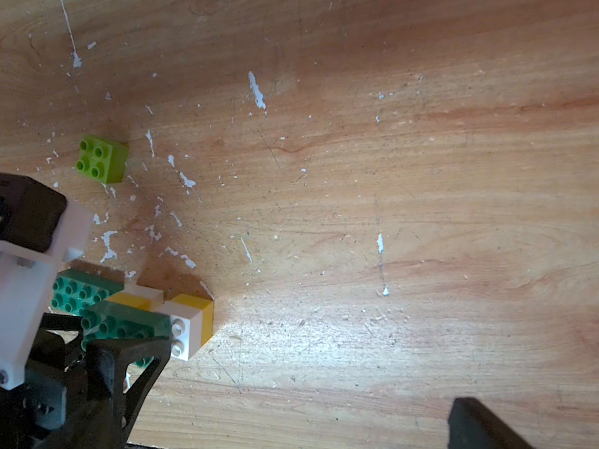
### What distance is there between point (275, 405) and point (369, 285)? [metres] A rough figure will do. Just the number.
0.13

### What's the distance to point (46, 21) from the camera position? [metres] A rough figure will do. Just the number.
0.30

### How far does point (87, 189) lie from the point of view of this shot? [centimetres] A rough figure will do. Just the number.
32

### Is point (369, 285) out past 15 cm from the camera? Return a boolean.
true

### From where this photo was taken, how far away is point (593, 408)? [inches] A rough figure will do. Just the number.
9

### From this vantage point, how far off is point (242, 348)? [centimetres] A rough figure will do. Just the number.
30

